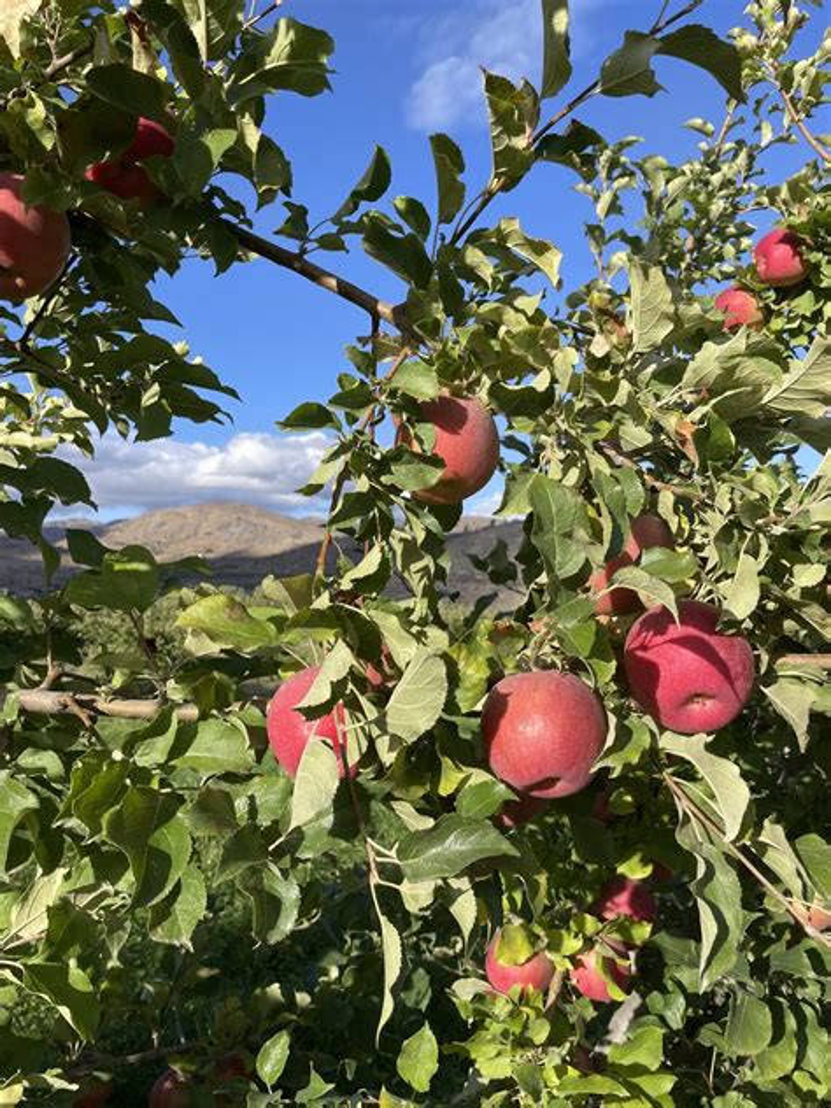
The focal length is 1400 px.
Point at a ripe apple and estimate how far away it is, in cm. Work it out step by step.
Position in the image: (688, 668)
Opposite edges: (639, 619), (735, 716)
Size in the image = sqrt((735 - 639)^2 + (716 - 619)^2) = 136 px
Actual size ≈ 9.0 cm
Depth = focal length * actual size / size in the image = 1400 * 9.0 / 136 = 92.6 cm
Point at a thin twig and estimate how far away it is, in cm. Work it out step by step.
Position in the image: (314, 274)
Opposite edges: (221, 221), (398, 319)
Size in the image = sqrt((398 - 221)^2 + (319 - 221)^2) = 202 px
Actual size ≈ 14.0 cm
Depth = focal length * actual size / size in the image = 1400 * 14.0 / 202 = 97.0 cm
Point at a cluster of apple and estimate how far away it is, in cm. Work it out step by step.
Position in the image: (588, 961)
Opposite edges: (497, 991), (656, 909)
Size in the image = sqrt((656 - 497)^2 + (991 - 909)^2) = 179 px
Actual size ≈ 15.8 cm
Depth = focal length * actual size / size in the image = 1400 * 15.8 / 179 = 123.6 cm
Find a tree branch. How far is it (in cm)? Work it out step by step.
Position in the image: (102, 707)
Opposite edges: (11, 693), (263, 703)
Size in the image = sqrt((263 - 11)^2 + (703 - 693)^2) = 252 px
Actual size ≈ 16.9 cm
Depth = focal length * actual size / size in the image = 1400 * 16.9 / 252 = 93.9 cm
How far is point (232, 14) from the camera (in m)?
0.878
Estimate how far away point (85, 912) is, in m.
0.821
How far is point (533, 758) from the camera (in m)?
0.861
